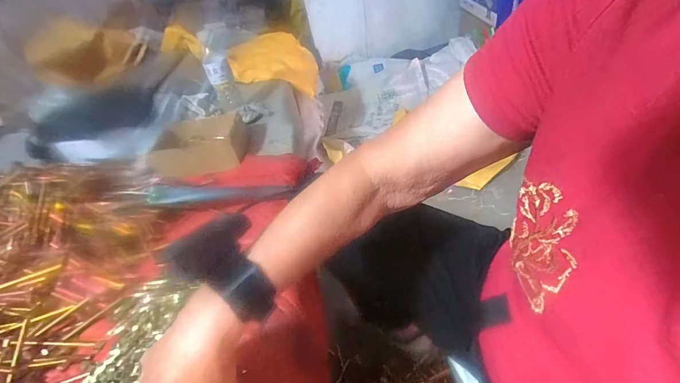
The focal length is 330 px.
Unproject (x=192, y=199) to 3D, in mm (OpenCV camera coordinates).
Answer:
(-251, 13, 564)

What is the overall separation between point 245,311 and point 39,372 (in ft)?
1.158

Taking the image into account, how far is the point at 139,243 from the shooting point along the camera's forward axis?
565 millimetres

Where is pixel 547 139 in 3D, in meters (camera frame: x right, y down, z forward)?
(0.139, -0.035, 0.222)

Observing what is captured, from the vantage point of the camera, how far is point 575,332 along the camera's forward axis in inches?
9.02

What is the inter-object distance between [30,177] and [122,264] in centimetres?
28.2

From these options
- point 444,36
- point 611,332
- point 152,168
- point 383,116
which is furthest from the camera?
point 444,36

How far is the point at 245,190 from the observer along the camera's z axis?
57.3 cm

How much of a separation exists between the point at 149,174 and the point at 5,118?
841 millimetres

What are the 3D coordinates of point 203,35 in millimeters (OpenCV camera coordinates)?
(-991, -1137, 2417)

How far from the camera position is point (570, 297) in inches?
8.94

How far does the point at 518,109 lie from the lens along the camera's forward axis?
0.746 ft

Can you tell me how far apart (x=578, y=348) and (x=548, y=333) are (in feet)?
0.080

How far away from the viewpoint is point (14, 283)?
0.482 metres

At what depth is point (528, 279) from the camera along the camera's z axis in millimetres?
262

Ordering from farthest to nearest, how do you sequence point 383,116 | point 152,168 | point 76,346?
1. point 383,116
2. point 152,168
3. point 76,346

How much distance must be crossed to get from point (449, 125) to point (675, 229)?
0.473 feet

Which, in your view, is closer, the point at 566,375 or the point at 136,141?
the point at 566,375

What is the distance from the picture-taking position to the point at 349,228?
12.32 inches

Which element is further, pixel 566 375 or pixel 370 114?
pixel 370 114

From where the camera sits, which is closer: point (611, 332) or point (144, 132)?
point (611, 332)

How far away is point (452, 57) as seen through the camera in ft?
5.119

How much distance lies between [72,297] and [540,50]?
2.130 feet
